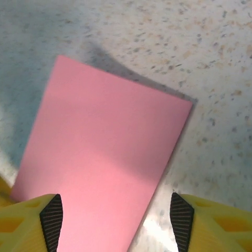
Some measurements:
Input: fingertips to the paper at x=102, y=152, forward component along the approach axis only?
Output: about 0.046 m
